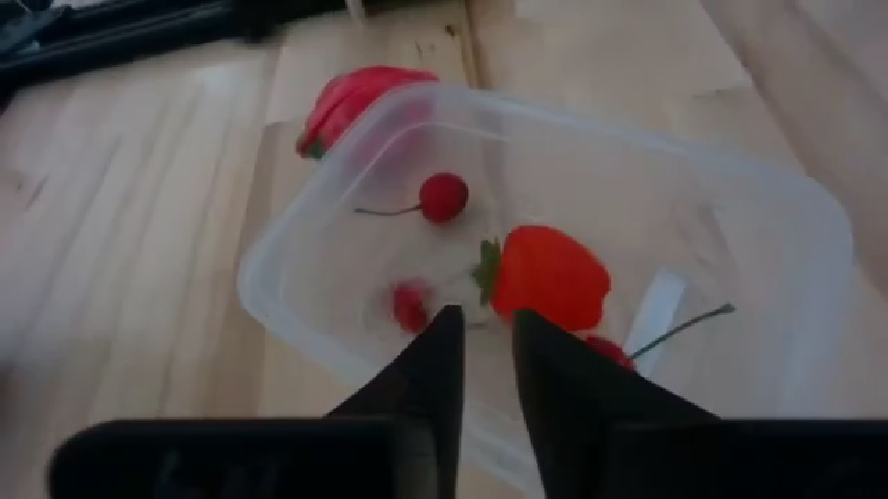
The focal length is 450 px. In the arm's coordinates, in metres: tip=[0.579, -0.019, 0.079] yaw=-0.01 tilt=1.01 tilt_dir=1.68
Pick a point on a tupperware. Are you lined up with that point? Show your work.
Tupperware: pixel (777, 264)
Where the gripper would land if lowered straight down: (514, 421)
Gap right in the image ~ 0.110 m
Gap up in the image ~ 0.053 m
Image right, in the arm's axes = (cos(yaw), sin(yaw)) = (cos(-0.01), sin(-0.01)) = (1.000, -0.010)
Image up, in the arm's axes = (-sin(yaw), cos(yaw)) = (0.010, 1.000)
Move = gap right * image right + gap up * image up = 0.110 * (1.000, -0.010) + 0.053 * (0.010, 1.000) = (0.111, 0.052) m
Goal = tip + move = (0.579, -0.019) + (0.111, 0.052) = (0.690, 0.033) m
Distance to move = sqrt(0.111**2 + 0.052**2) = 0.123 m
Lined up (within 0.02 m)? 0.123 >= 0.02, so no
